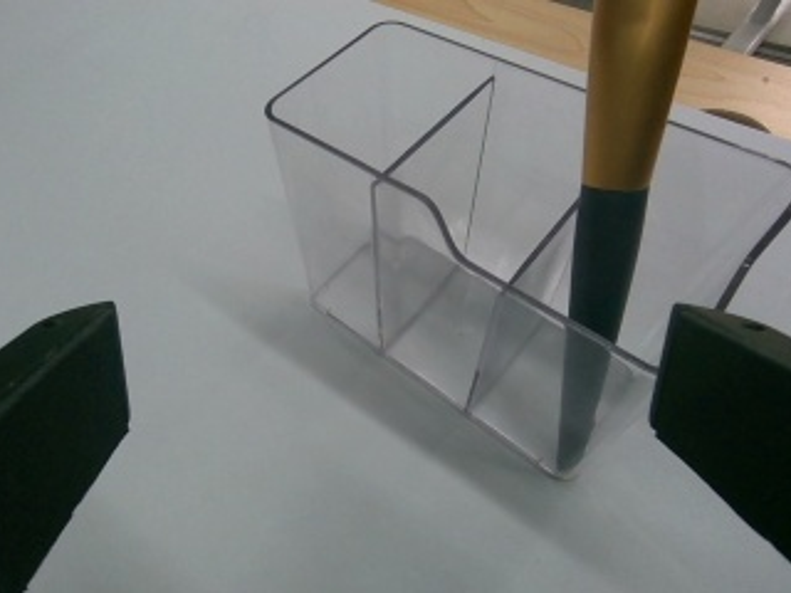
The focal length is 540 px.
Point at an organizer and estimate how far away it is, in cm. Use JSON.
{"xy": [428, 134], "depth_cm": 15.3}
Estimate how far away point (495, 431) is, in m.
0.196
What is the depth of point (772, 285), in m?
0.223
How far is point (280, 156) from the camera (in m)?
0.166
